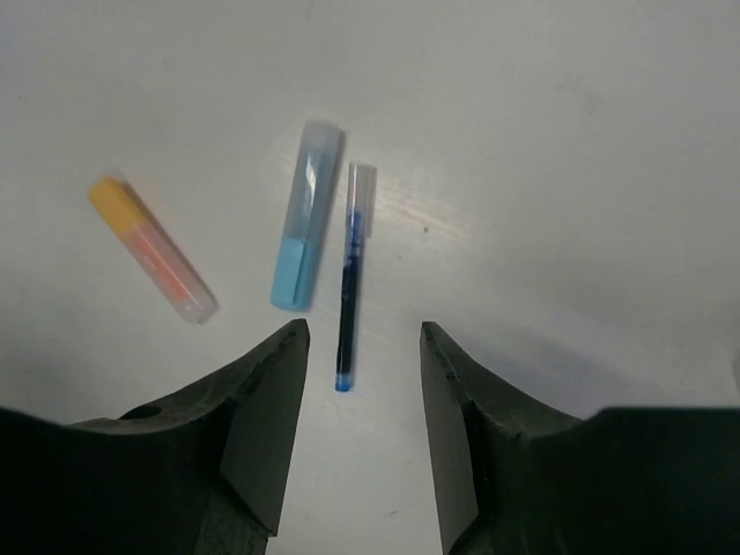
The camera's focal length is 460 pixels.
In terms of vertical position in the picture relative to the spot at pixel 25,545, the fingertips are further up.
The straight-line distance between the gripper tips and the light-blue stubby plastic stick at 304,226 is 14.7 cm.
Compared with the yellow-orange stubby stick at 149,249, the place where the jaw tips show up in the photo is lower.
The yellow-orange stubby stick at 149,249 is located 21.6 cm from the end effector's fingertips.
